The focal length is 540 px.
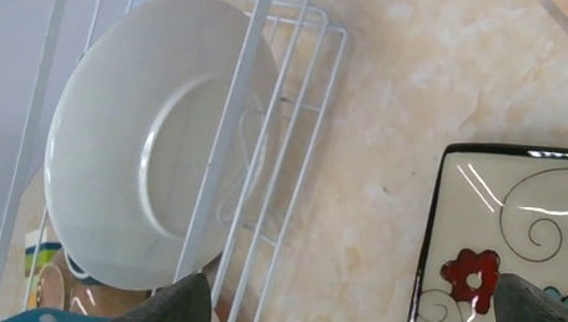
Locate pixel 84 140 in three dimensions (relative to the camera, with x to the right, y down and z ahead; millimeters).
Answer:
(-102, -10, 303)

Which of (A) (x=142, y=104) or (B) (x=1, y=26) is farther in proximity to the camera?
(B) (x=1, y=26)

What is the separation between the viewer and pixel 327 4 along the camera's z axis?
45.9 cm

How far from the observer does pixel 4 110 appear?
78.6 centimetres

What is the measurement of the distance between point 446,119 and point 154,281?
0.738 feet

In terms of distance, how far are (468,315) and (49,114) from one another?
2.236 ft

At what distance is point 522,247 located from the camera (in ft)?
0.959

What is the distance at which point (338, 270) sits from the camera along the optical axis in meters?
0.404

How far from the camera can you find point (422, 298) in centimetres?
32.5

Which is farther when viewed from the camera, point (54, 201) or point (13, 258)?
point (13, 258)

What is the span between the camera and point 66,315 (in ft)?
0.947

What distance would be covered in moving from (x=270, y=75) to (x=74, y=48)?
17.72 inches

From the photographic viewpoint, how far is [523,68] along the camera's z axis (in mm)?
323

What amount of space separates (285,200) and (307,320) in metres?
0.101

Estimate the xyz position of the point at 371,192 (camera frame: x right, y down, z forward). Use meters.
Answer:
(0.065, 0.024, 0.394)

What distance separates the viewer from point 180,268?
356 mm

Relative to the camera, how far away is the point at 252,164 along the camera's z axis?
14.48 inches

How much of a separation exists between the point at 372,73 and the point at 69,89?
21.2 centimetres

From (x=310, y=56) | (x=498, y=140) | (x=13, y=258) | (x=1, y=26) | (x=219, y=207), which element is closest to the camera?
(x=498, y=140)

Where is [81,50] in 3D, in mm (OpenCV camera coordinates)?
(-252, -138, 748)

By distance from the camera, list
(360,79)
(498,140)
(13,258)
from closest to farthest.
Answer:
1. (498,140)
2. (360,79)
3. (13,258)

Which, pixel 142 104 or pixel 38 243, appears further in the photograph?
pixel 38 243

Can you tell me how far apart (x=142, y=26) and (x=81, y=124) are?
0.062 metres
